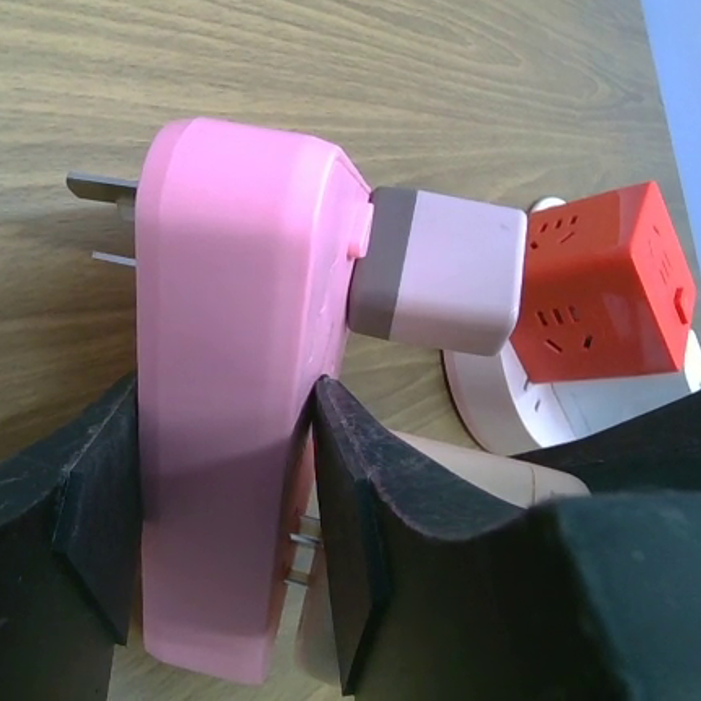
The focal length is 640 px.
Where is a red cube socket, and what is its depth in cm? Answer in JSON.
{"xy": [607, 303], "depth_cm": 24.3}
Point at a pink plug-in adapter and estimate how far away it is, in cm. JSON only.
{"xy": [252, 217], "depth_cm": 10.5}
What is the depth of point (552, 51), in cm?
45.6
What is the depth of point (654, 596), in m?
0.031
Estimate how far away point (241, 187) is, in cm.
10.6
